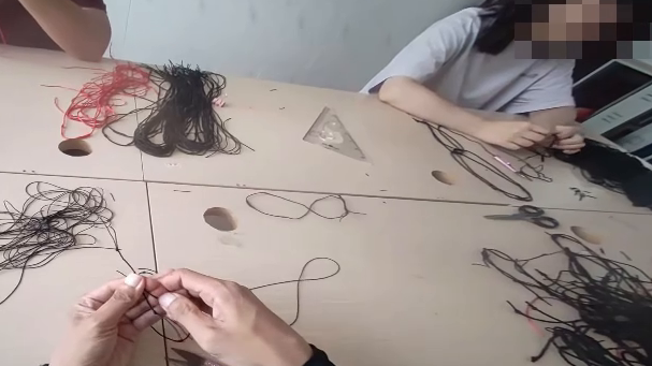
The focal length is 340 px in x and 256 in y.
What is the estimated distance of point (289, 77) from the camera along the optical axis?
2.174m

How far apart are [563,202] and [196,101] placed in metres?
0.793

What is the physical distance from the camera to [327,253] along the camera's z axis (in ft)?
1.649

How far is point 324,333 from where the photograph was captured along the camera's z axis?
1.271 feet

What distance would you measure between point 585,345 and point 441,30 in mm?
930

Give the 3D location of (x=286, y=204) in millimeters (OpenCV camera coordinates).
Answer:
(-55, 41, 550)

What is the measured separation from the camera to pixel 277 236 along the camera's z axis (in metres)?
0.481

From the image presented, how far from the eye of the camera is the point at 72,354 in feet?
0.581

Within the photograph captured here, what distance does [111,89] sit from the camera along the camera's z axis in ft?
1.962

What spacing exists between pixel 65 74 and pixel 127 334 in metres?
0.654

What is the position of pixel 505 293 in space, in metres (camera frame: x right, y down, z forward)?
(0.228, 0.211, 0.618)

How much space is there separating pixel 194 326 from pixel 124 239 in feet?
0.629

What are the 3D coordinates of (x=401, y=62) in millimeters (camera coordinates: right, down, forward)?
(158, -411, 1168)

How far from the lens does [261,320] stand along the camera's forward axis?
232 millimetres

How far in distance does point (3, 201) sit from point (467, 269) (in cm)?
65.7

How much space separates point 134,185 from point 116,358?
301mm

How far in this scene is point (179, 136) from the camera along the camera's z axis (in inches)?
22.16

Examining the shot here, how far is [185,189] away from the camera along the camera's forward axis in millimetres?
466
